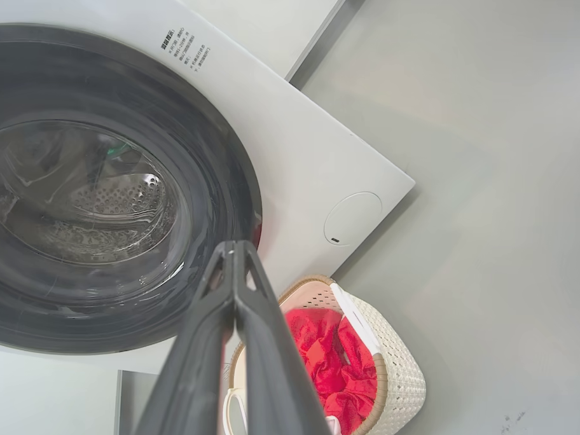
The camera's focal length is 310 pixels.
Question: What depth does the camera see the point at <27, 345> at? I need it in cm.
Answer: 45

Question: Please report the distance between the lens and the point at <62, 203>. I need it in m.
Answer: 0.43

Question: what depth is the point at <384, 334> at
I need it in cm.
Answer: 39

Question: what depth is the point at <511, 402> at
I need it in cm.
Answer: 35

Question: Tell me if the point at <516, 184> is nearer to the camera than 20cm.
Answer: No.

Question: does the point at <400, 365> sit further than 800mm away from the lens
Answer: No.

